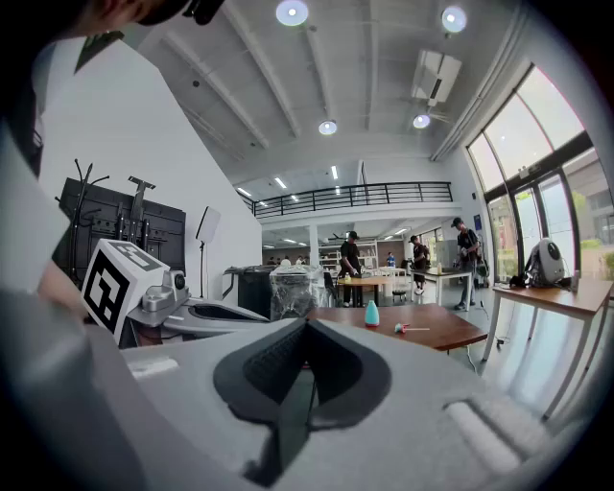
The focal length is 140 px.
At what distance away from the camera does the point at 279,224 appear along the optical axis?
4970mm

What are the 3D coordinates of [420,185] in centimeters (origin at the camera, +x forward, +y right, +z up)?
(412.0, 393.2, 215.5)

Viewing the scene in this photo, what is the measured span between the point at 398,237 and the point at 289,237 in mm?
4908

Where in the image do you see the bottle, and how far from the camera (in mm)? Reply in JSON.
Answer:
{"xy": [372, 315], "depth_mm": 729}

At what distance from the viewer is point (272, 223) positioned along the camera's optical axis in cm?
503.5

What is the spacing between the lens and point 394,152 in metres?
4.210

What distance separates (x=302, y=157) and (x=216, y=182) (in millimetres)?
4039

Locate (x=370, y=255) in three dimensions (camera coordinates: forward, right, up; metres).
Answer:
(4.514, 2.030, -0.286)

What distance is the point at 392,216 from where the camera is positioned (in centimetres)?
412.9

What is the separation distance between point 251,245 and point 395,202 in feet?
14.618

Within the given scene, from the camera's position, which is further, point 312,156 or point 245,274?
point 312,156

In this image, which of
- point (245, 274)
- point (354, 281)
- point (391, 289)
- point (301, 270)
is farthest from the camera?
point (391, 289)

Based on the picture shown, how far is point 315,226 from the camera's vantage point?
4.689m

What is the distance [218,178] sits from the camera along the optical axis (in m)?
2.039

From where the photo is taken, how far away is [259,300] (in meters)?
1.704

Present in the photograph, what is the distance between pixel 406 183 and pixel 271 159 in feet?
16.886

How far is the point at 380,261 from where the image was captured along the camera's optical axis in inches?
238.77

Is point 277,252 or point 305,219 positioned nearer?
point 305,219
